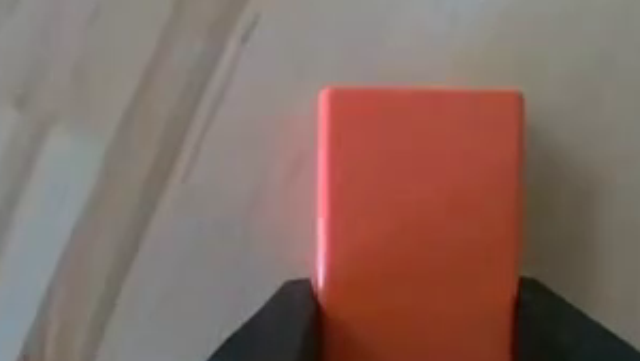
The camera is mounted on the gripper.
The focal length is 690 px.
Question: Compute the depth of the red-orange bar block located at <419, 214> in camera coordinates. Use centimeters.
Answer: Estimated at 9.0 cm.

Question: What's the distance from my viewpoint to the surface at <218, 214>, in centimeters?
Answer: The camera is 10.3 cm from the surface at <218, 214>.

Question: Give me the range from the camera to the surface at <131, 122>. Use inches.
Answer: It's roughly 4.0 in from the lens.

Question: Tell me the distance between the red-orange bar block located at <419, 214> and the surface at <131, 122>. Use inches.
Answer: About 1.7 in apart.

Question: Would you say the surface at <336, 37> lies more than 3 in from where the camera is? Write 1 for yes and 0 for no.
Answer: 1

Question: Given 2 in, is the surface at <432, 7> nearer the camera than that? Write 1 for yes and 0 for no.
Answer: 0

